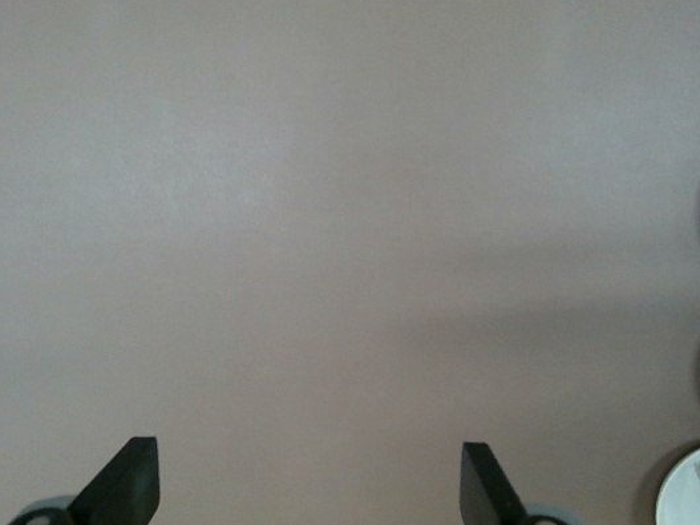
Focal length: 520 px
Estimate the distance that separates the surface at (39, 492) and the surface at (331, 523). Answer in a sentence. -> The distance is about 388 mm.
I'd like to know the distance between the surface at (258, 95) and the surface at (302, 282). Tell me briefly. -> Roughly 227 mm in a straight line.
need distance the surface at (638, 271) to the surface at (456, 160)
Tell me briefly. -> Close to 261 mm.
How far into the scene is the surface at (258, 95), counting from the camera? Tell me briefly. -> Roughly 604 mm from the viewpoint.
